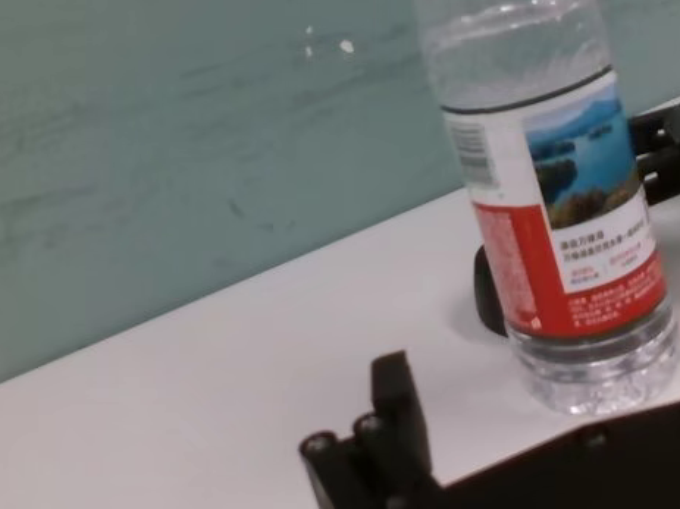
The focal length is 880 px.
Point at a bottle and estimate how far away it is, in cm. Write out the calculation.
Position in the image: (508, 21)
Edges: (446, 125), (614, 83)
Size in the image = √((614 − 446)² + (125 − 83)²) = 173 px
True size ≈ 5.9 cm
Distance from the camera = focal length × true size / size in the image = 880 × 5.9 / 173 = 30.0 cm
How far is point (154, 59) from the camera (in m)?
0.545
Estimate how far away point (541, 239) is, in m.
0.308
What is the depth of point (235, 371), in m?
0.459
